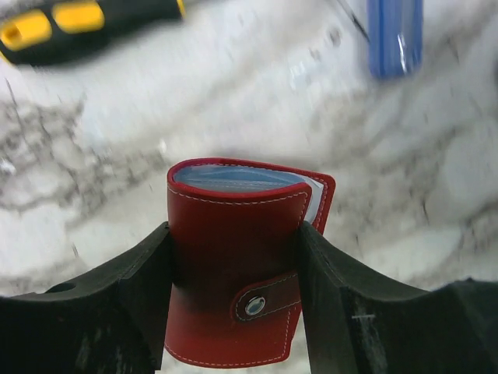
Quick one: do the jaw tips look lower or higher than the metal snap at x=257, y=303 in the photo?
higher
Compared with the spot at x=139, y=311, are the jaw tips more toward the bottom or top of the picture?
top
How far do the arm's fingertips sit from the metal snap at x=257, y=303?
3.5 cm
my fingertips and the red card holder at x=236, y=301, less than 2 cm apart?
no
